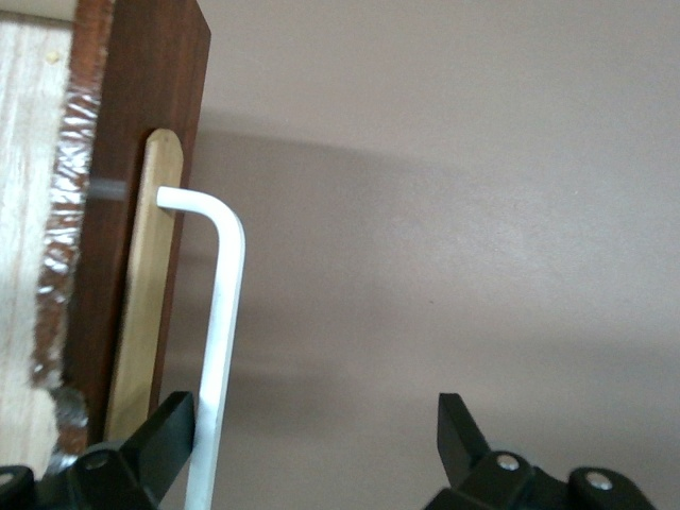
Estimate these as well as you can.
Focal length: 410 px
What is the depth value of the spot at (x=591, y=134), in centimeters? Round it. About 31 cm.
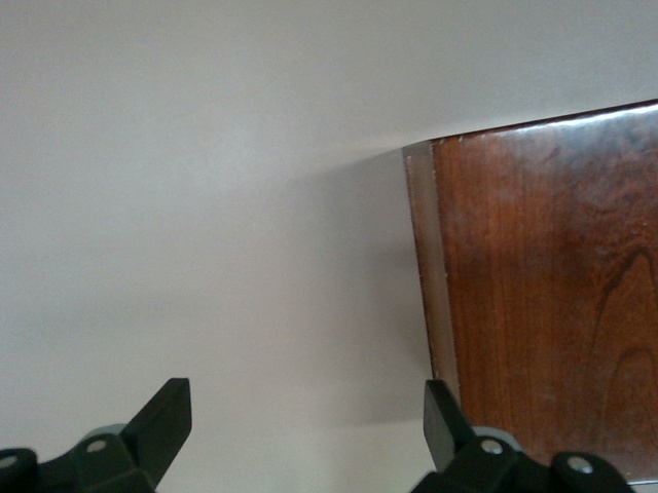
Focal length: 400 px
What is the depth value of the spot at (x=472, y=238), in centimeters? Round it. About 33 cm.
